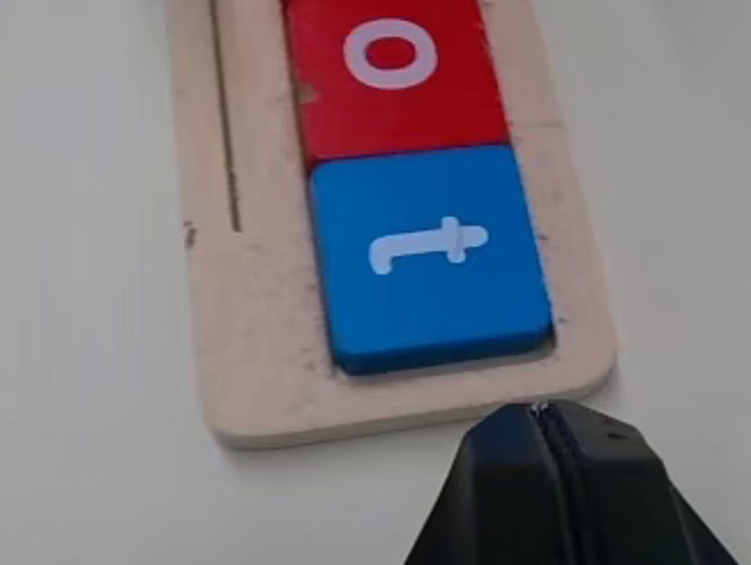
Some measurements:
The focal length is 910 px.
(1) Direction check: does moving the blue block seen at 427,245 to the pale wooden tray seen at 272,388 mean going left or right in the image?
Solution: Left.
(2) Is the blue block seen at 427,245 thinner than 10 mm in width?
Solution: No.
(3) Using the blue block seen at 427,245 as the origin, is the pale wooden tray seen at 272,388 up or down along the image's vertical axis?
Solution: Down.
